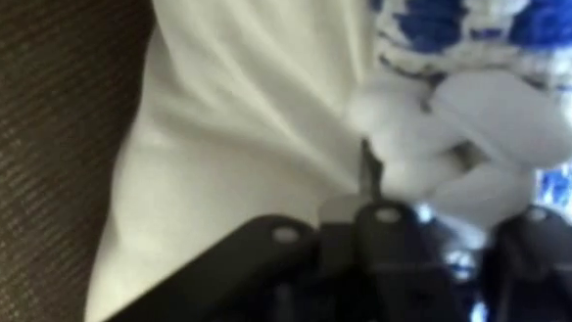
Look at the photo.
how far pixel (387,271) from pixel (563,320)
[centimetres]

Just about 2.5 centimetres.

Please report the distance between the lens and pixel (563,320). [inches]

Somewhere near 4.0 inches.

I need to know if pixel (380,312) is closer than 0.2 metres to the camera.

Yes.

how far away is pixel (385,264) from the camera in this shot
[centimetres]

Roughly 10.9 centimetres.

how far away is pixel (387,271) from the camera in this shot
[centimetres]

Approximately 10.6 centimetres.

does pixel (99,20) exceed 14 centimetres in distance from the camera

Yes.

